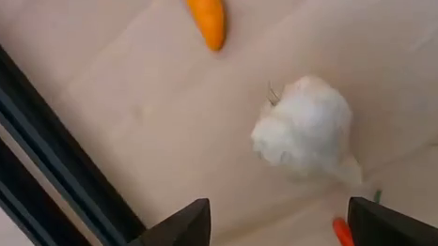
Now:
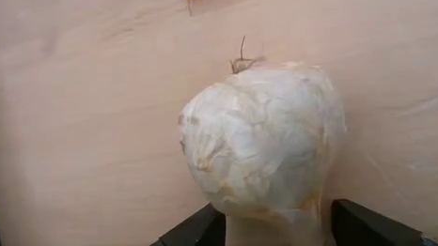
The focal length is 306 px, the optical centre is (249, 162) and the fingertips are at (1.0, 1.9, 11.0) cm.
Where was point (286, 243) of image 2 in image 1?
[337, 182]
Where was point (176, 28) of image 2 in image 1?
[215, 75]
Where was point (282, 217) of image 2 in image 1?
[331, 173]
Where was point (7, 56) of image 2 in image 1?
[113, 133]
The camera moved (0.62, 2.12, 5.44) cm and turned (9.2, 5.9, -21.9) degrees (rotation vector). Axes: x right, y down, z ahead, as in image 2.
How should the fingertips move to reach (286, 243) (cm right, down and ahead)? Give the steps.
Match in image 1: (337, 182)
Lens distortion: small
Corrected for the turn = (337, 182) rotated by (-9.2, -5.9, 21.9) degrees = (283, 256)
Disparity in y = 256 − 243 = 13 px
Pixels from centre = 256 − 162 = 94 px
Depth = (focal length × move down − pixels from centre × move ahead) ÷ disparity = (306 × 2.12 − 94 × 5.44) ÷ 13 = (648.72 − 511.36) ÷ 13 = 137.36 ÷ 13 = 10.6 cm
Right of the camera = (x − centre x) × depth ÷ focal length = (286 − 249) × 10.6 ÷ 306 = 1.3 cm
Down from the camera = (y − centre y) × depth ÷ focal length = (243 − 162) × 10.6 ÷ 306 = 2.8 cm
From the fingertips = (right, down, depth) − fingertips = (1.3, 2.8, 10.6) − (1.0, 1.9, 11.0) = (0.3, 0.9, -0.4) cm
Between the fingers? yes
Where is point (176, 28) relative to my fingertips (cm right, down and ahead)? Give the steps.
Match in image 1: (215, 75)
Lens distortion: small
Corrected for the turn = (215, 75) rotated by (-9.2, -5.9, 21.9) degrees = (210, 112)
Disparity in y = 112 − 28 = 84 px
Pixels from centre = 112 − 162 = -50 px
Depth = (focal length × move down − pixels from centre × move ahead) ÷ disparity = (306 × 2.12 − (-50) × 5.44) ÷ 84 = (648.72 − (-272)) ÷ 84 = 920.72 ÷ 84 = 11.0 cm
Right of the camera = (x − centre x) × depth ÷ focal length = (176 − 249) × 11.0 ÷ 306 = -2.6 cm
Down from the camera = (y − centre y) × depth ÷ focal length = (28 − 162) × 11.0 ÷ 306 = -4.8 cm
From the fingertips = (right, down, depth) − fingertips = (-2.6, -4.8, 11.0) − (1.0, 1.9, 11.0) = (-3.6, -6.7, 0.0) cm
Between the fingers? no
